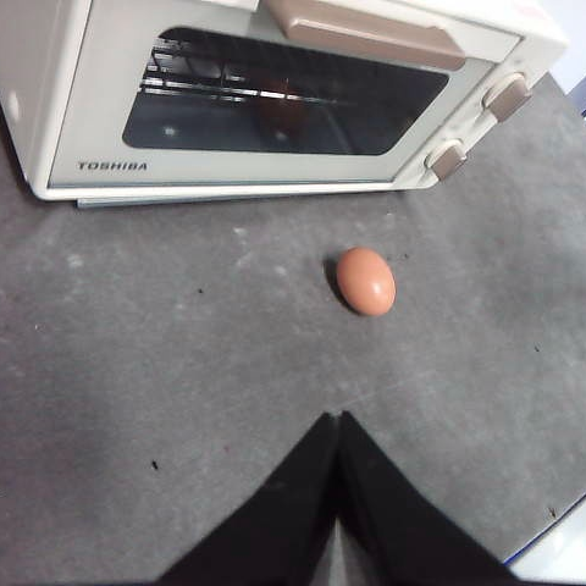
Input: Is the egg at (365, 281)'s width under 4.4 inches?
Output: yep
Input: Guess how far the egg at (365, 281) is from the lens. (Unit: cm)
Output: 43.9
